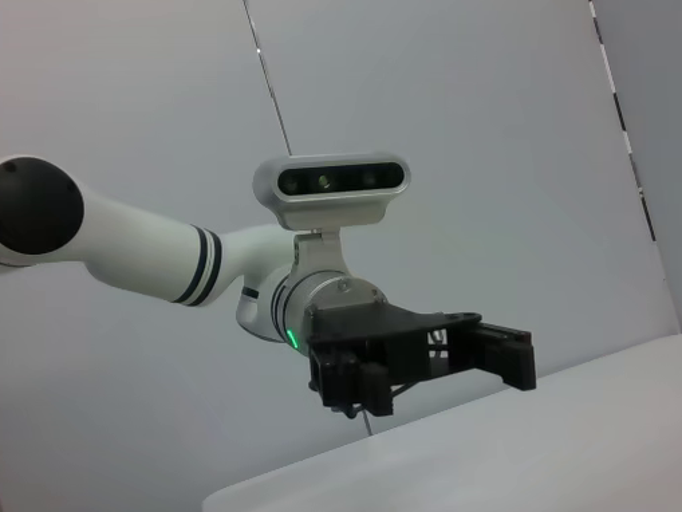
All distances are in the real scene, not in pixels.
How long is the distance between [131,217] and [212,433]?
42.5 cm

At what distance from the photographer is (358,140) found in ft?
3.021

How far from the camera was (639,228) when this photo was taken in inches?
38.71

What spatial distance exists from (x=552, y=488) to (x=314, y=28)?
0.551 metres

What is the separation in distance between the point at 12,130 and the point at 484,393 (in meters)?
0.596

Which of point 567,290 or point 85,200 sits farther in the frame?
point 567,290

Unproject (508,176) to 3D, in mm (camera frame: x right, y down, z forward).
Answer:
(198, -94, 955)

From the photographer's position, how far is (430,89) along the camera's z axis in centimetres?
93.5

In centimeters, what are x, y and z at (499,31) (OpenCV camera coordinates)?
(18.5, -26.3, 94.8)

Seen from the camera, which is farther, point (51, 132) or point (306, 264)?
point (51, 132)

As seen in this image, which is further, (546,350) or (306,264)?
(546,350)

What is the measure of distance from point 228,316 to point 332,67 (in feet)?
0.996

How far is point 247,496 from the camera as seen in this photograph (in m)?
0.838

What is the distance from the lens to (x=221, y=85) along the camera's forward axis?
891 millimetres

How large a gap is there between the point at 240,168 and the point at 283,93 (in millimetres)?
97

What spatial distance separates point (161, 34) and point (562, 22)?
46.5cm

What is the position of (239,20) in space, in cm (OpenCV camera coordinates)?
(-11.2, -25.8, 89.3)

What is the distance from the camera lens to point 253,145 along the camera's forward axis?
2.946 ft

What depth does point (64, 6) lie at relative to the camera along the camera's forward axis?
861 millimetres

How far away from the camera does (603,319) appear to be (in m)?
0.975

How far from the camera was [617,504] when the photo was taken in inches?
22.41
